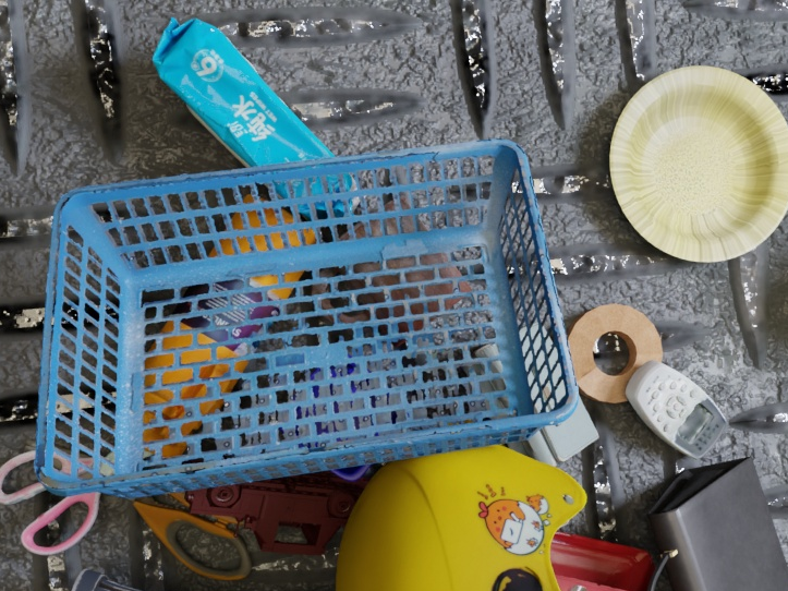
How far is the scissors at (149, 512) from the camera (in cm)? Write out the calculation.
Edge pixels: (26, 529), (251, 571)
Real size across the line of sight ≈ 20.4 cm
Size in pixels = √((251 − 26)² + (571 − 529)²) = 229 px
Focal length ≈ 1000 px
Distance from the camera = focal length × real size ÷ size in pixels = 1000 × 20.4 ÷ 229 = 89.1 cm
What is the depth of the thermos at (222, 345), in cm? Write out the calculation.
Edge pixels: (289, 208), (146, 458)
Real size across the line of sight ≈ 24.7 cm
Size in pixels = √((289 − 146)² + (458 − 208)²) = 288 px
Distance from the camera = focal length × real size ÷ size in pixels = 1000 × 24.7 ÷ 288 = 85.8 cm
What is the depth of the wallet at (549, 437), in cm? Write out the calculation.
Edge pixels: (488, 343), (558, 464)
Real size across the line of sight ≈ 12.7 cm
Size in pixels = √((558 − 488)² + (464 − 343)²) = 140 px
Distance from the camera = focal length × real size ÷ size in pixels = 1000 × 12.7 ÷ 140 = 90.7 cm
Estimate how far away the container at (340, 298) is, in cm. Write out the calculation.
Edge pixels: (42, 350), (557, 288)
Real size across the line of sight ≈ 39.0 cm
Size in pixels = √((557 − 42)² + (350 − 288)²) = 519 px
Distance from the camera = focal length × real size ÷ size in pixels = 1000 × 39.0 ÷ 519 = 75.1 cm
